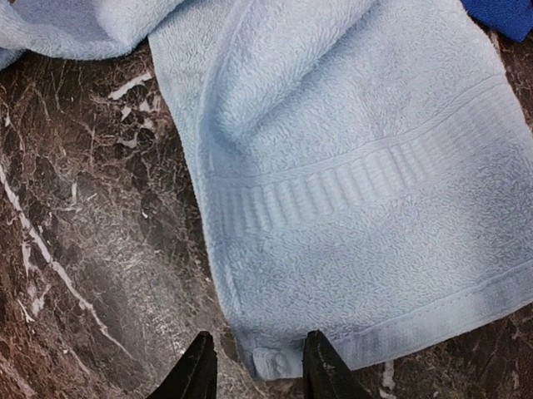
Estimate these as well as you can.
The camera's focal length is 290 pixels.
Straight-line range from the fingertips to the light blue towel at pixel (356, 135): 8.7cm.
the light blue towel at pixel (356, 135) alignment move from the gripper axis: Right by 3.7cm, up by 6.5cm.
